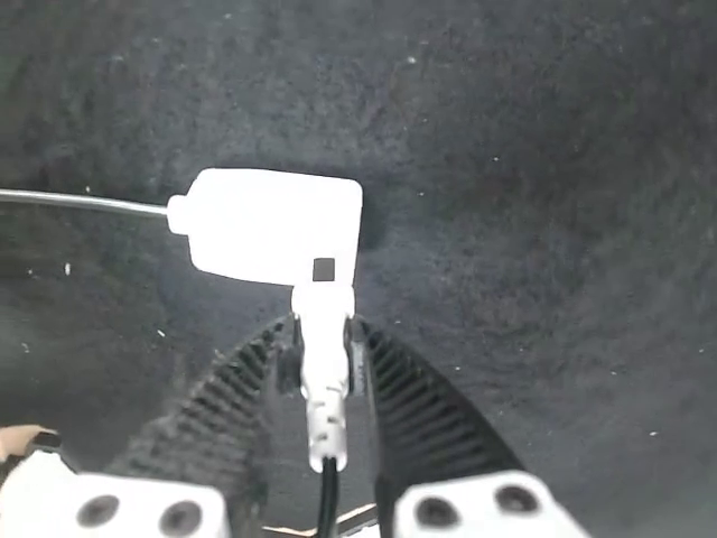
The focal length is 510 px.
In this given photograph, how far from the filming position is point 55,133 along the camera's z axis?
0.147 metres

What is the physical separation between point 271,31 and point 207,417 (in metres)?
0.095

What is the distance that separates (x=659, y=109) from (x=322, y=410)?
0.120m

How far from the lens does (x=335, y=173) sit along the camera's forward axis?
0.499 feet

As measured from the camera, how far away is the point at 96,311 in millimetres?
186

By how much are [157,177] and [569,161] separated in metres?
0.122

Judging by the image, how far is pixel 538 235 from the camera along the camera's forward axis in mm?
162

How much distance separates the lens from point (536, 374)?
0.651 feet

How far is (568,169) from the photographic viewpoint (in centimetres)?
15.0

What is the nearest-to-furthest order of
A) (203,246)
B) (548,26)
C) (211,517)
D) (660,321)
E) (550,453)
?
(211,517) < (548,26) < (203,246) < (660,321) < (550,453)

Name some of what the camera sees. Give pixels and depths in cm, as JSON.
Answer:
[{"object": "plug", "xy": [326, 374], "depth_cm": 12.2}]

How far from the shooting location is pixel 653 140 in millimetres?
144

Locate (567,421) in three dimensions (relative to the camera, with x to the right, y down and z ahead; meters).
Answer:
(0.090, 0.067, 0.214)

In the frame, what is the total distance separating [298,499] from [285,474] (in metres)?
0.022

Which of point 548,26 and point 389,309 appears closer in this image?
point 548,26

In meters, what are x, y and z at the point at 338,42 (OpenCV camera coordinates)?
(-0.003, -0.056, 0.131)

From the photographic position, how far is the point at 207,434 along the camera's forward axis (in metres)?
0.089

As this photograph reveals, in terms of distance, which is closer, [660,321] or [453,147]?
[453,147]
